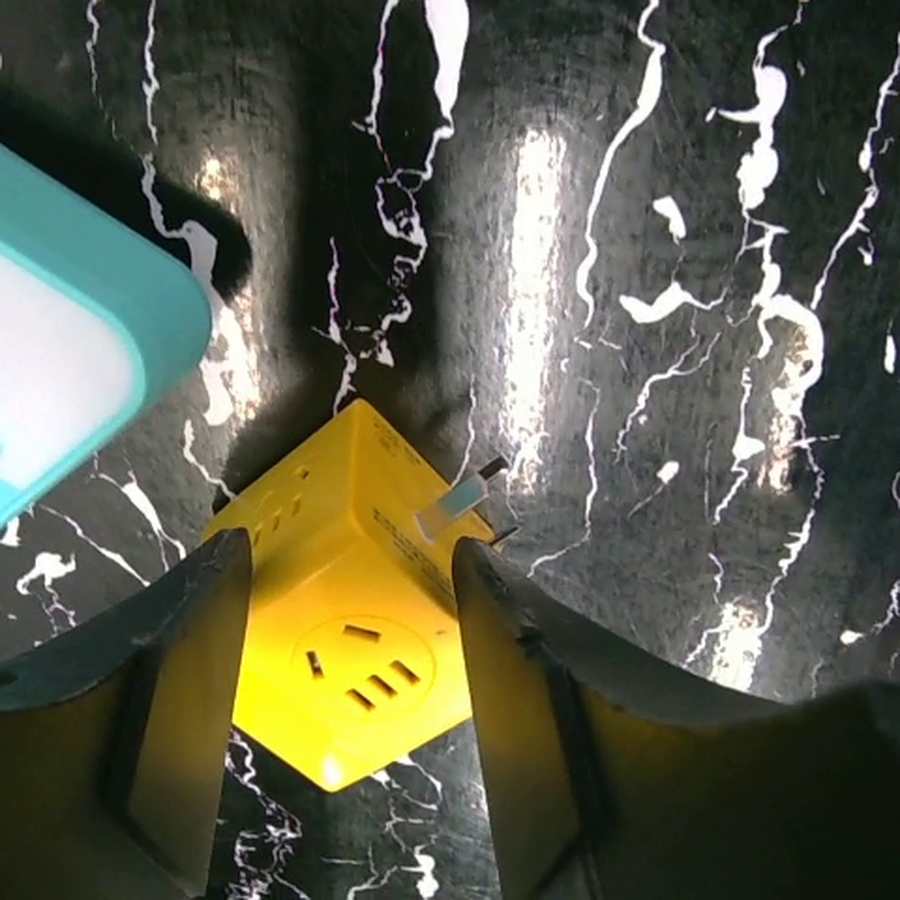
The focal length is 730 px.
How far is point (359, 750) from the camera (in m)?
0.17
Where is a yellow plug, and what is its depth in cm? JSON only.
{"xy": [353, 660], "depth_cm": 15.3}
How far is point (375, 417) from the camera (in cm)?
18.8
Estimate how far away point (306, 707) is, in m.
0.16
